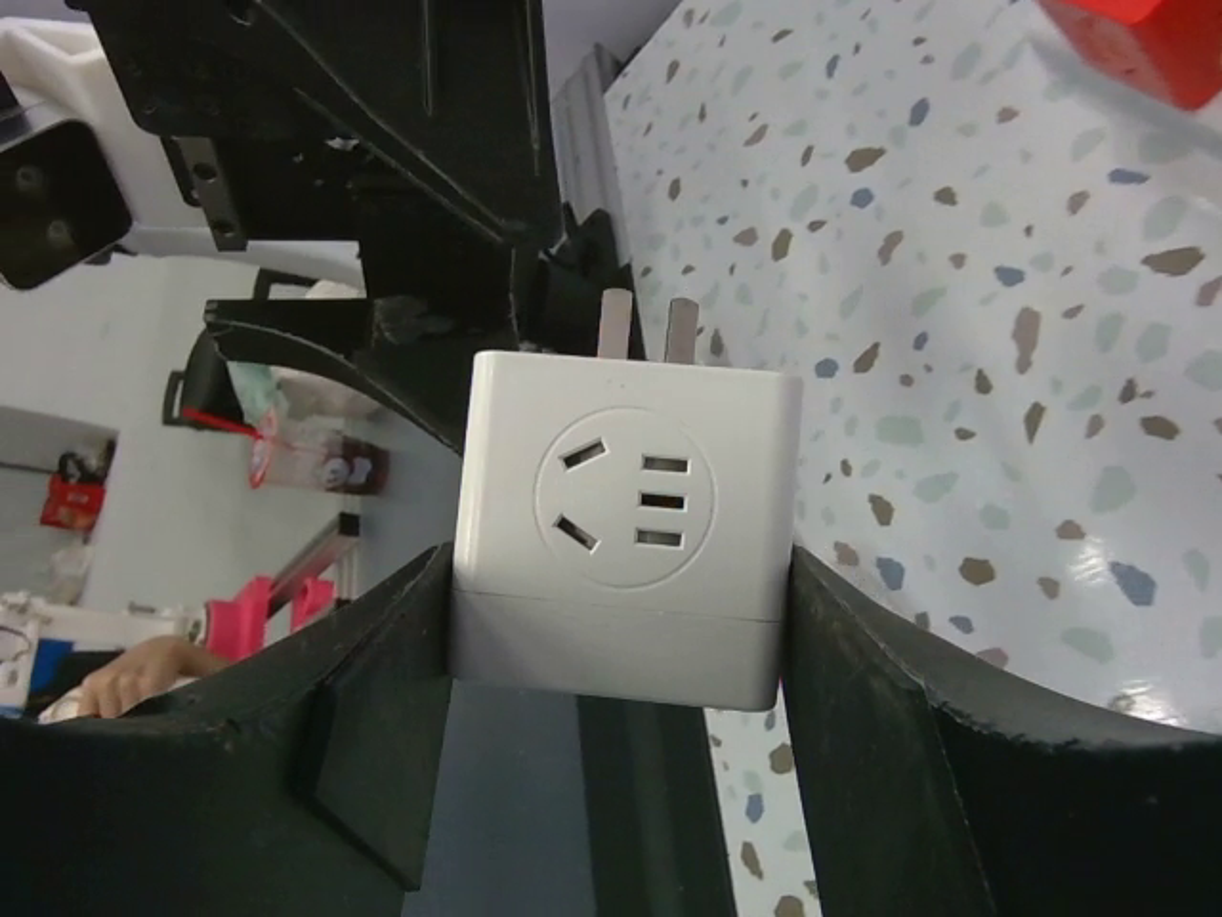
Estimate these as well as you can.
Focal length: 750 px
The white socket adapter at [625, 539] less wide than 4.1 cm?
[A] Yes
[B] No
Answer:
[B] No
